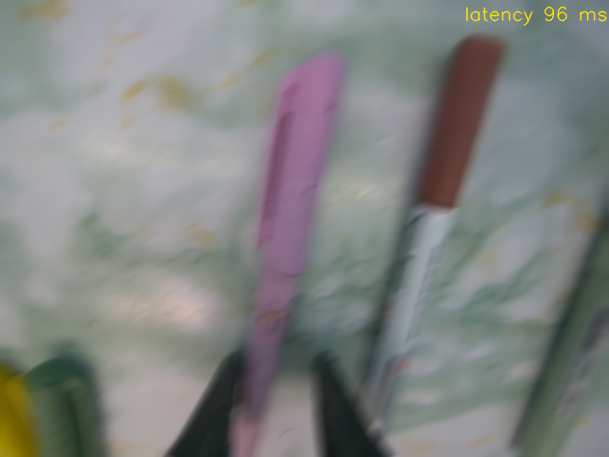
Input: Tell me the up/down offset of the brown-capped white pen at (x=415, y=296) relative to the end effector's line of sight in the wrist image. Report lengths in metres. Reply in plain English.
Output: 0.032 m up.
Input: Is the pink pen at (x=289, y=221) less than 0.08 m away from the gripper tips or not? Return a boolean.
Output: True
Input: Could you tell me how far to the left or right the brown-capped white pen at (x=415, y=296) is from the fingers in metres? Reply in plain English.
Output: For the brown-capped white pen at (x=415, y=296): 0.044 m to the right.
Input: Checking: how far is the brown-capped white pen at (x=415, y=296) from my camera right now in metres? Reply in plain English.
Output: About 0.079 m from the camera.
